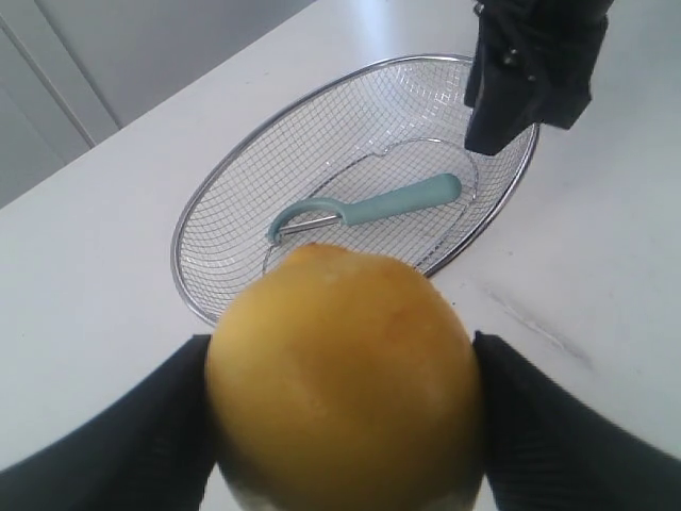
i need the depth for point (351,20)
Reply in plain English.
Answer:
Somewhere near 0.651 m.
Where in the image do you see the basket, and how far from the camera (in m)?
Answer:
(214,202), 0.420 m
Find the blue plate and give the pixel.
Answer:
I don't see the blue plate anywhere in the frame.
